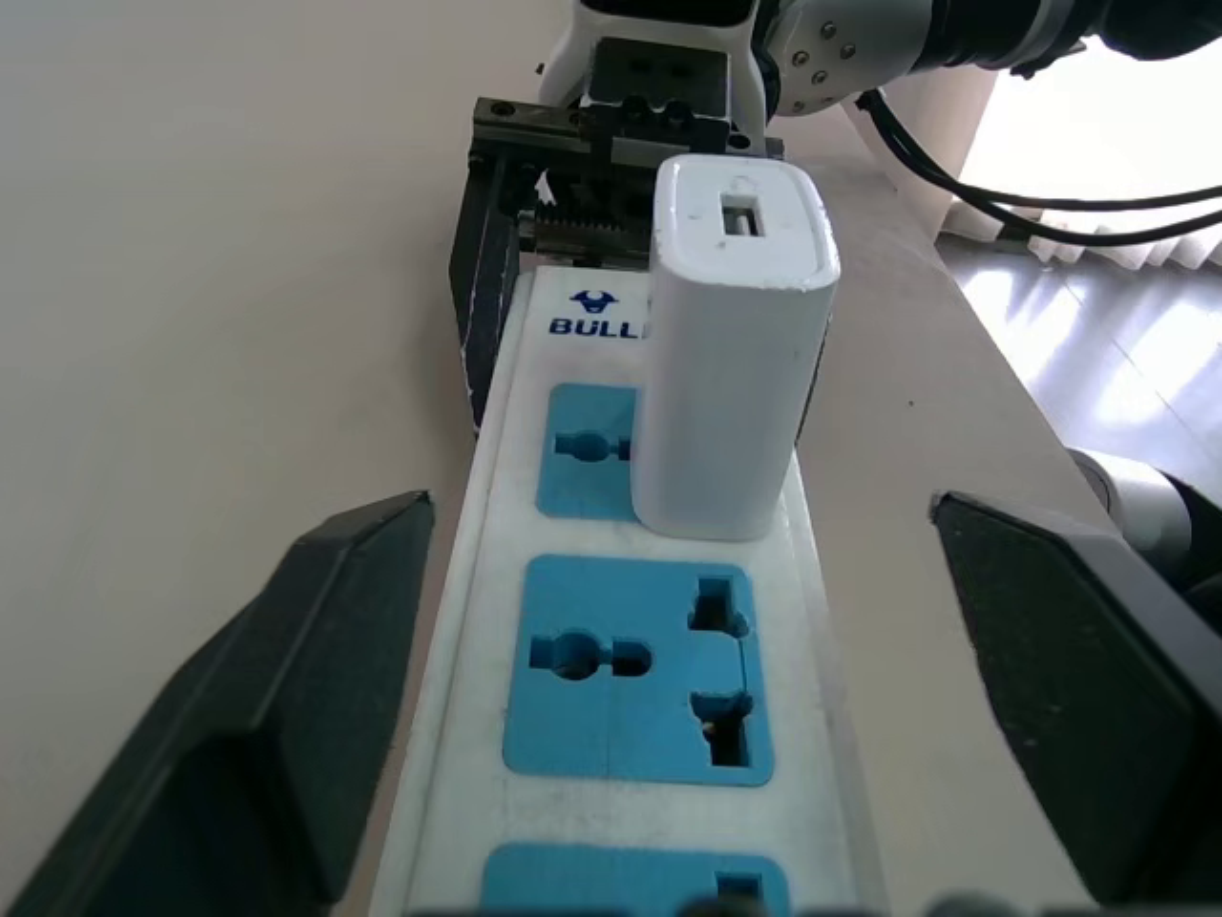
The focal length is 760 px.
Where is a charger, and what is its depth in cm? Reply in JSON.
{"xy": [736, 344], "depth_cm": 8.7}
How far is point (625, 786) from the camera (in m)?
0.08
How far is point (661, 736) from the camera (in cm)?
8.6
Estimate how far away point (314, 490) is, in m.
0.16
